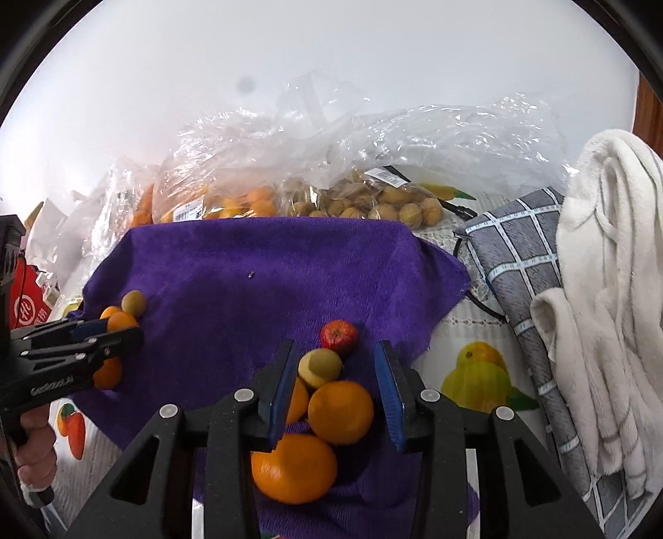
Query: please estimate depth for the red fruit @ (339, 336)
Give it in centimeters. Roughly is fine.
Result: 15 centimeters.
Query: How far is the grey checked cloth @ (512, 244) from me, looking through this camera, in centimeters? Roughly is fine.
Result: Depth: 16 centimeters.
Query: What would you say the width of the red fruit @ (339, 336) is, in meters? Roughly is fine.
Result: 0.02 meters or so.
